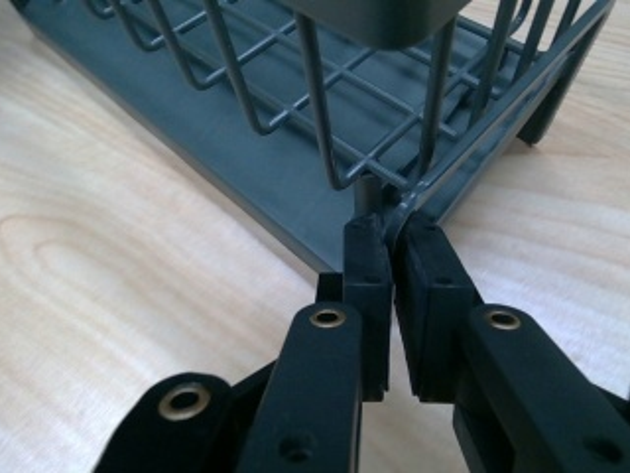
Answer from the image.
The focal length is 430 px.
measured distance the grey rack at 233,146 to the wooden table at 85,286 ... 6.8 cm.
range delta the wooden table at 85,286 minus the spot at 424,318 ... 7.7 cm.
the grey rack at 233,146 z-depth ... 14.7 cm.
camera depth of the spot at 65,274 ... 15.4 cm.
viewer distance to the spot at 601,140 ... 15.3 cm.
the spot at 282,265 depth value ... 14.4 cm.
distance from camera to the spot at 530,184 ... 14.8 cm.
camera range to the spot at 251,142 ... 14.7 cm.
